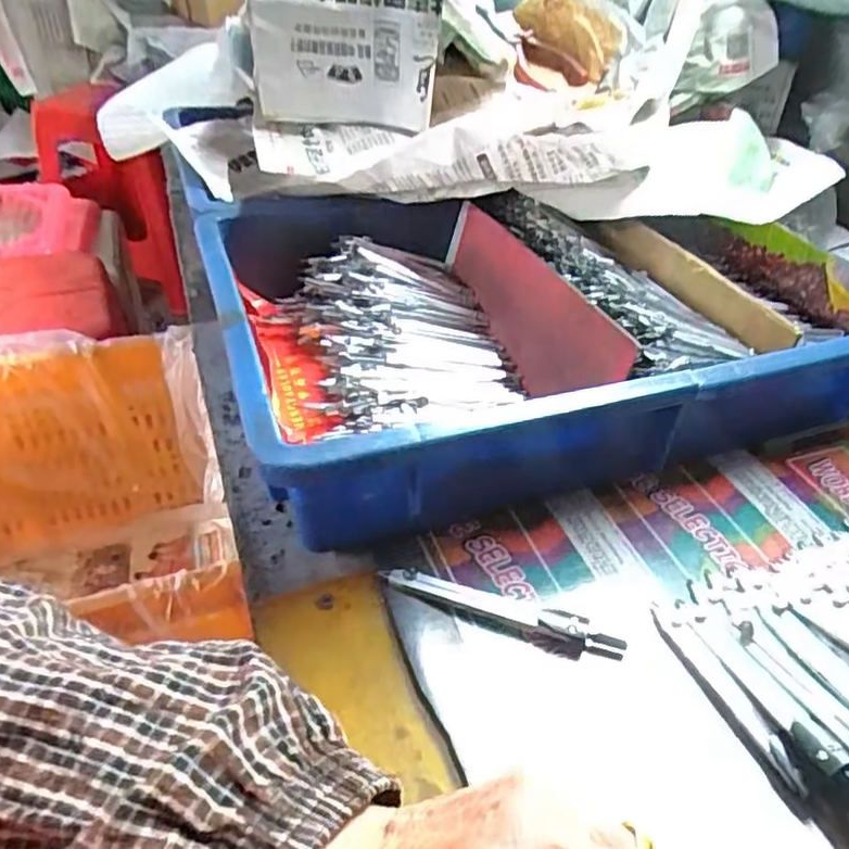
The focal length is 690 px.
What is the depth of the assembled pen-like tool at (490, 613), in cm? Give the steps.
Edge pixels: (378, 574), (626, 651)
Real span parallel to the image plane ≈ 11.9 cm
Span in the image = √((626 − 378)² + (651 − 574)²) = 260 px
Depth = focal length × real span / span in the image = 690 × 11.9 / 260 = 31.6 cm
